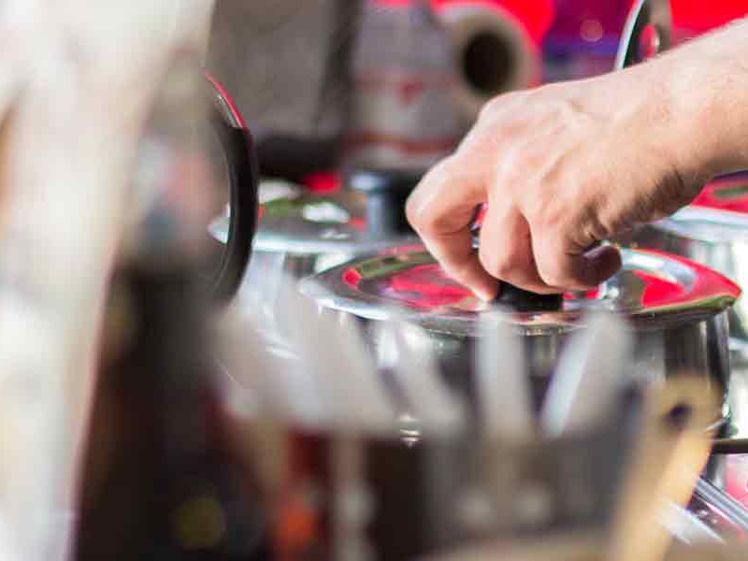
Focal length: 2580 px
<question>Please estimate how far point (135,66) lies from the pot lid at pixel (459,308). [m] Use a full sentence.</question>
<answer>The estimated distance from the pot lid at pixel (459,308) to point (135,66) is 0.530 metres.</answer>
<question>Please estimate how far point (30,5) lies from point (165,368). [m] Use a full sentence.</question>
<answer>The estimated distance from point (165,368) to point (30,5) is 0.094 metres.</answer>
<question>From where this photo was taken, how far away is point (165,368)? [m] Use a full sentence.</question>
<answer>The scene depth at point (165,368) is 0.631 metres.</answer>
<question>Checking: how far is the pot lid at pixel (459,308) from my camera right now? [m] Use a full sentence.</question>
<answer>The camera sees the pot lid at pixel (459,308) at a depth of 1.149 metres.</answer>
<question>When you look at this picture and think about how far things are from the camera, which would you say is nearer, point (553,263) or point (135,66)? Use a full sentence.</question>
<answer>Comparing how far point (553,263) and point (135,66) are from the camera, the nearer is point (135,66).</answer>
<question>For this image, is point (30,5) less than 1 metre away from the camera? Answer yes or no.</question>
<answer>Yes</answer>
